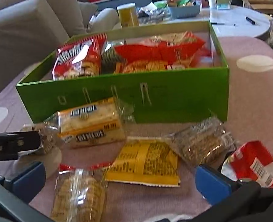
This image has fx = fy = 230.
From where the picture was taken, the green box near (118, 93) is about 0.25 m away.
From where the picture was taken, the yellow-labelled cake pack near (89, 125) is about 0.23 m away.
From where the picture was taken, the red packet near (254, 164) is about 0.15 m away.
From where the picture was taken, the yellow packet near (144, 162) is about 0.20 m away.
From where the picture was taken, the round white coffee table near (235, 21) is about 0.85 m away.
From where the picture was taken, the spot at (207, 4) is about 1.13 m away.
